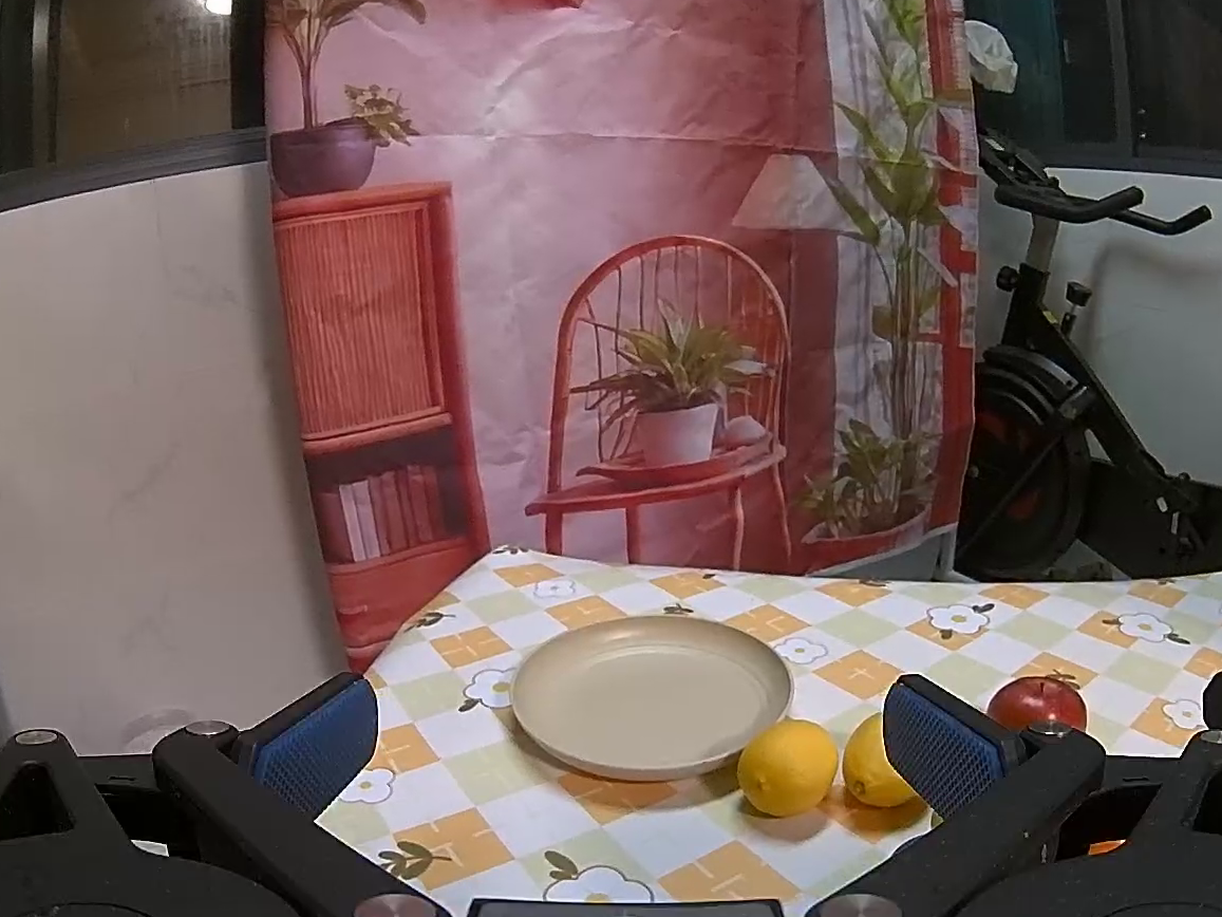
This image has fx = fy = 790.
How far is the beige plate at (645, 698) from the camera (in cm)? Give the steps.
Real size ≈ 19.4 cm
Edge pixels: (510, 697), (789, 697)
Size in pixels = 789 - 510 = 279 px
Distance = focal length · real size / size in pixels = 790 · 19.4 / 279 = 54.9 cm
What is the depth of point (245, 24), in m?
1.048
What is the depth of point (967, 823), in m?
0.072
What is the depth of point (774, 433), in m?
1.267
